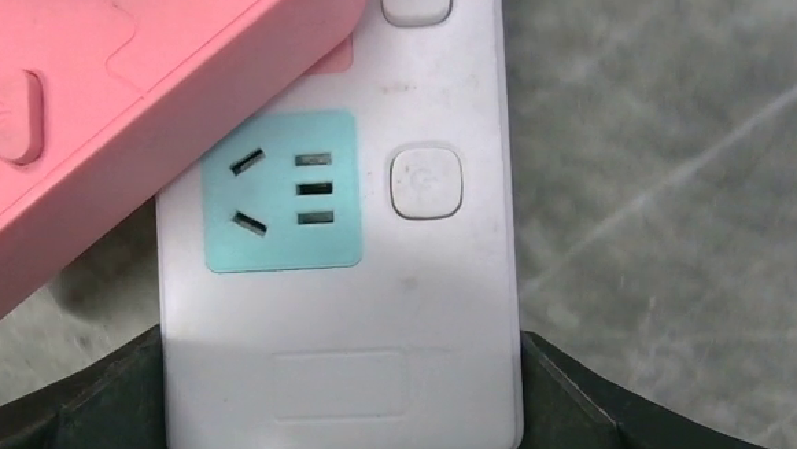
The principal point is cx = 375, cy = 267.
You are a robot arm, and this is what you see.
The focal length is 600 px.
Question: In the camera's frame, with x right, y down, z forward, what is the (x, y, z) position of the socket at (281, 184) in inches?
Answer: -0.8, -0.7, 5.1

